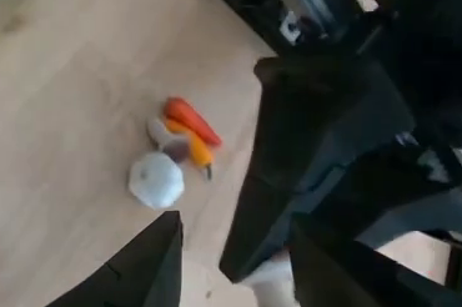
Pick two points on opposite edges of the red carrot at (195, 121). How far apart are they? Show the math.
Real size ≈ 5.0 cm
Edges: (166, 102), (219, 137)
Size in the image = √((219 - 166)² + (137 - 102)²) = 64 px
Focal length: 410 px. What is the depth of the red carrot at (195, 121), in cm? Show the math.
Depth = focal length · real size / size in the image = 410 · 5.0 / 64 = 32.0 cm
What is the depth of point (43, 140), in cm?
25.5
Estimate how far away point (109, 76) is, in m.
0.288
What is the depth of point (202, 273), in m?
0.295
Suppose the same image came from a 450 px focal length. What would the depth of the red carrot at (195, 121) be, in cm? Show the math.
Depth = focal length · real size / size in the image = 450 · 5.0 / 64 = 35.2 cm
